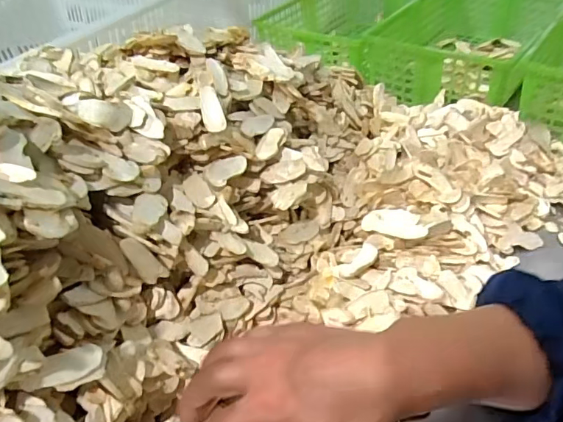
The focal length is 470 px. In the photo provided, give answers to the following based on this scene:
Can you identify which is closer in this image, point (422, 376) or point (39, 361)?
point (39, 361)

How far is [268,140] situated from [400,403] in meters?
0.26

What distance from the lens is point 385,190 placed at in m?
0.52

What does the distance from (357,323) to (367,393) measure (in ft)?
0.48

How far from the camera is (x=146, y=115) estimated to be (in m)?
0.38

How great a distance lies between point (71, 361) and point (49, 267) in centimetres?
5.9

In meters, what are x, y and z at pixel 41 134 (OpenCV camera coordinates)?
(-0.164, -0.052, 0.315)

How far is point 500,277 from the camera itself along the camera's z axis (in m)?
0.35

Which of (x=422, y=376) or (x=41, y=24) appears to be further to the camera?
(x=41, y=24)

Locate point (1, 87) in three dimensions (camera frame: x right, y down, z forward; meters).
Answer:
(-0.203, -0.089, 0.333)

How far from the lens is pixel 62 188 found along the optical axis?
30.7cm

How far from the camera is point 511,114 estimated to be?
23.36 inches

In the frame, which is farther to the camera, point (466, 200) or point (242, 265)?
point (466, 200)

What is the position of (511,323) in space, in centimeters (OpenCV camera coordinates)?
(14.6, 7.2, 31.0)

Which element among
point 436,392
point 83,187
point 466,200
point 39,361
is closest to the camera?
point 39,361

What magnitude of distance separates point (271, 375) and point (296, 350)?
0.92 inches

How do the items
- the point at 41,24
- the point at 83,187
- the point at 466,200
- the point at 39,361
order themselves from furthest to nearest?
the point at 41,24 > the point at 466,200 > the point at 83,187 > the point at 39,361

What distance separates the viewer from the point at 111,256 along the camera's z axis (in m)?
0.35

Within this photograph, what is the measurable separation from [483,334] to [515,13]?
2.543 ft

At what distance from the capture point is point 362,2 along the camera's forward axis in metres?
1.02

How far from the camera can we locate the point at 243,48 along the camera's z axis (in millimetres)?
540

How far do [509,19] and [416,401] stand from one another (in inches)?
32.38

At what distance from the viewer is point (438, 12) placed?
883 mm
